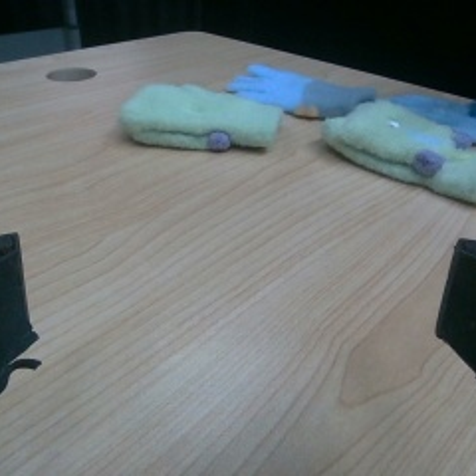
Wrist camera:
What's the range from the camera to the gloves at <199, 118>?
0.293 m
